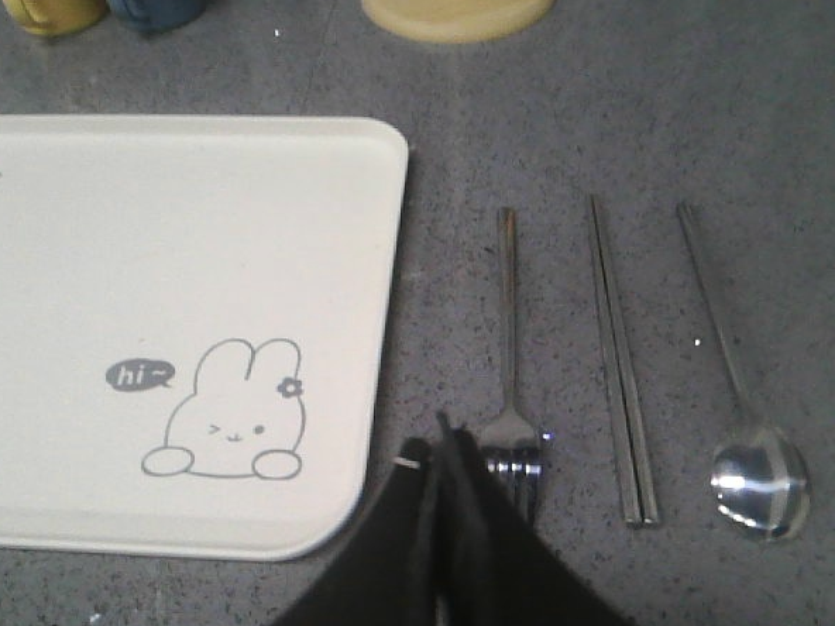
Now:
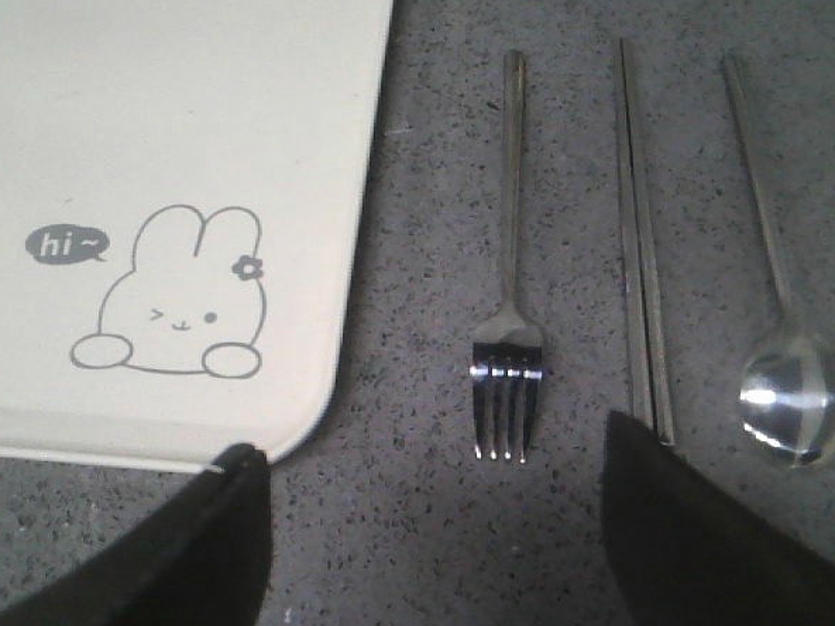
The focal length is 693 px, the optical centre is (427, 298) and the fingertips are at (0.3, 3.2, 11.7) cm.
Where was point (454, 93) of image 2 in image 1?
[458, 242]
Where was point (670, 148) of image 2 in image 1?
[638, 278]
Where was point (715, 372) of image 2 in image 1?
[691, 461]
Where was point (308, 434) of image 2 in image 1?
[342, 525]
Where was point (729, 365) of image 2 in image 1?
[702, 455]
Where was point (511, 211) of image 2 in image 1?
[509, 333]
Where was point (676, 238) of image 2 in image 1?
[649, 350]
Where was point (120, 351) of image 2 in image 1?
[183, 460]
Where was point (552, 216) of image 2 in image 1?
[543, 336]
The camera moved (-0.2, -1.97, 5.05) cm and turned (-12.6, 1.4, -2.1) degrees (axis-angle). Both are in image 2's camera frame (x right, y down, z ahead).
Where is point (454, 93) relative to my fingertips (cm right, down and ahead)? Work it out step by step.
Match in image 1: (458, 242)
Lens distortion: small
With the camera's turn undone = (458, 242) rotated by (12.6, -1.4, 2.1) degrees = (447, 84)
Disparity in y = 84 − 93 = -9 px, too small to triangulate
Estimated depth ≈ 30.5 cm
Right of the camera = (x − centre x) × depth / focal length = (454 − 427) × 30.5 / 693 = 1.2 cm
Down from the camera = (y − centre y) × depth / focal length = (93 − 298) × 30.5 / 693 = -9.0 cm
Offset = (right, down, depth) − fingertips = (1.2, -9.0, 30.5) − (0.3, 3.2, 11.7) = (0.9, -12.2, 18.8) cm
Between the fingers? no
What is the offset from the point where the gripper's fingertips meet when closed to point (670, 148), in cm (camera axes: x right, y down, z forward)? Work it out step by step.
Match in image 1: (638, 278)
Lens distortion: small
With the camera's turn undone = (638, 278) rotated by (12.6, -1.4, 2.1) degrees = (629, 130)
Disparity in x = 629 − 670 = -41 px
Pixels from centre = 629 − 427 = 202 px
Depth = (focal length × move right − pixels from centre × move ahead) / disparity = (693 × (-0.2) − 202 × 5.05) / (-41) = (-138.6 − 1020.1) / (-41) = -1158.7 / (-41) = 28.3 cm
Right of the camera = (x − centre x) × depth / focal length = (670 − 427) × 28.3 / 693 = 9.9 cm
Down from the camera = (y − centre y) × depth / focal length = (148 − 298) × 28.3 / 693 = -6.1 cm
Offset = (right, down, depth) − fingertips = (9.9, -6.1, 28.3) − (0.3, 3.2, 11.7) = (9.6, -9.3, 16.6) cm
Between the fingers? no
